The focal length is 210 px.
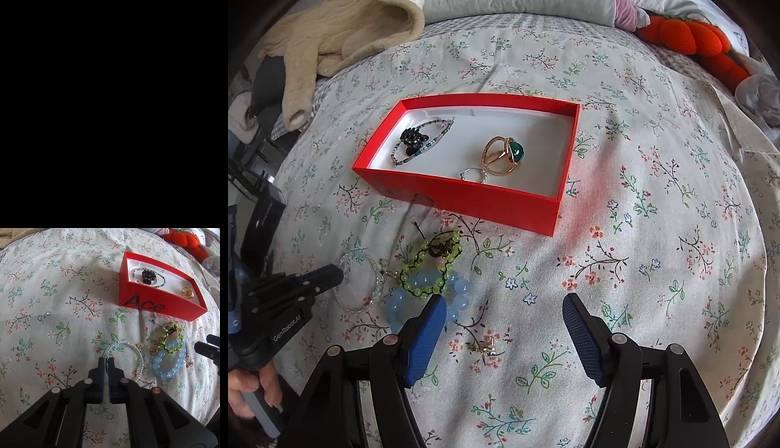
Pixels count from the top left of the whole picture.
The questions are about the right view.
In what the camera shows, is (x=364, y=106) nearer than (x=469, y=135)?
No

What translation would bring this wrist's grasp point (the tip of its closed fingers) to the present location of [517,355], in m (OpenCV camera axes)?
(0.009, 0.045, 0.009)

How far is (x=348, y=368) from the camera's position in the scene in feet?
0.179

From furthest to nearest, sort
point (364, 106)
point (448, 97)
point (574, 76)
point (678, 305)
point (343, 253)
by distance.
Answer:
point (364, 106) > point (574, 76) > point (343, 253) > point (448, 97) > point (678, 305)

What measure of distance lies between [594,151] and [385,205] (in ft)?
0.715

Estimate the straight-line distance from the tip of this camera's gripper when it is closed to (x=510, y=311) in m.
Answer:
0.026

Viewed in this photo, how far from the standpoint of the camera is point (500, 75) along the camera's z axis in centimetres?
24.5

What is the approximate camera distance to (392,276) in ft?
0.566

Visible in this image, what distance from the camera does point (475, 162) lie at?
15.0 centimetres

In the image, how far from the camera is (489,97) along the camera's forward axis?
0.149 meters

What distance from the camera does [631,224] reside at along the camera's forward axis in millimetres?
158

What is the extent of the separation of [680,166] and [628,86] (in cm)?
17.4

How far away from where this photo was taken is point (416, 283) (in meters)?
0.156

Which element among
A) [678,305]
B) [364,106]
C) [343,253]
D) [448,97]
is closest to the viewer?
[678,305]

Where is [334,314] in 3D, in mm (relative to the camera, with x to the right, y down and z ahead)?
(-178, 75, 160)

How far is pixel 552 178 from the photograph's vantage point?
12.9 cm

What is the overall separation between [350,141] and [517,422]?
1.310 ft

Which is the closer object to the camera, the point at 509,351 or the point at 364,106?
the point at 509,351

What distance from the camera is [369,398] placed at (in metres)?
0.129

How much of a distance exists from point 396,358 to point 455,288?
0.090 metres

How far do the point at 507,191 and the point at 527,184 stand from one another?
0.089ft

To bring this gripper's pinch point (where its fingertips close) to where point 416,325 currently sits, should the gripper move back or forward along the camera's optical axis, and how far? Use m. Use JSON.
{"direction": "back", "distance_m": 0.046}

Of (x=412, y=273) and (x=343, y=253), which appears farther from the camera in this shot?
(x=343, y=253)

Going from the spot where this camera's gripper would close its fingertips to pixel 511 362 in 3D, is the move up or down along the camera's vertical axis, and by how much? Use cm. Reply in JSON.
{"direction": "down", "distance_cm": 5.0}

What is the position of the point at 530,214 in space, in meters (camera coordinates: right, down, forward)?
(0.016, -0.018, 0.134)

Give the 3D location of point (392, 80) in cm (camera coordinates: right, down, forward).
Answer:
(-23.8, -34.4, 30.7)

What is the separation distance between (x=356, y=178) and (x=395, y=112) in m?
0.097
